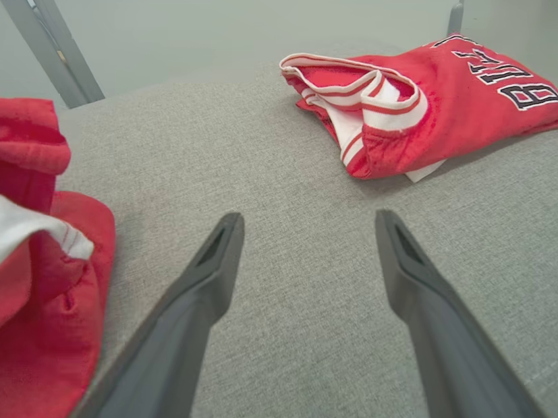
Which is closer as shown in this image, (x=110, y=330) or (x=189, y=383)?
(x=189, y=383)

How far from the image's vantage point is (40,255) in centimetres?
15.3

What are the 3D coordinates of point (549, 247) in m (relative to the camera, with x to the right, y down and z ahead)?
(0.162, 0.024, 0.187)

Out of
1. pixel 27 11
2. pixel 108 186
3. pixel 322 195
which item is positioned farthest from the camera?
pixel 27 11

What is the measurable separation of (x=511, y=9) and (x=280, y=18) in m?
1.592

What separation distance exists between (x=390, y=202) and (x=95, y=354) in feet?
0.626

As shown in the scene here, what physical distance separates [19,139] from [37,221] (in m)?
0.054

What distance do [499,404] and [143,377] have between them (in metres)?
0.061

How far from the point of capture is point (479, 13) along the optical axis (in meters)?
1.599

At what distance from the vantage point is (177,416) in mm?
63

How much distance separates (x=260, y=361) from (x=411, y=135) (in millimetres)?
163

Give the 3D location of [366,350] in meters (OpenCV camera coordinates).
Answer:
(0.044, 0.071, 0.166)

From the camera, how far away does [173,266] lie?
0.673 ft

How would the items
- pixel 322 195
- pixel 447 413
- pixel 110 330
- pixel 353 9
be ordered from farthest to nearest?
pixel 353 9, pixel 322 195, pixel 110 330, pixel 447 413

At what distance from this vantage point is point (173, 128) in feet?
1.042

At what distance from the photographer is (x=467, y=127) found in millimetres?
225

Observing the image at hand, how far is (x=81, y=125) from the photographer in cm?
35.8

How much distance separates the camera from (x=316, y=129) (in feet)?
0.930

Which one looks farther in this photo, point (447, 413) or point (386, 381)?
point (386, 381)

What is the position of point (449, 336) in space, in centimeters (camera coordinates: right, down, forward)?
(3.4, 2.5, 6.5)

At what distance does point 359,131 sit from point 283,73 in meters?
0.106

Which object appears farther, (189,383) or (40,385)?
(40,385)

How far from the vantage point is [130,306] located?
19.1 centimetres
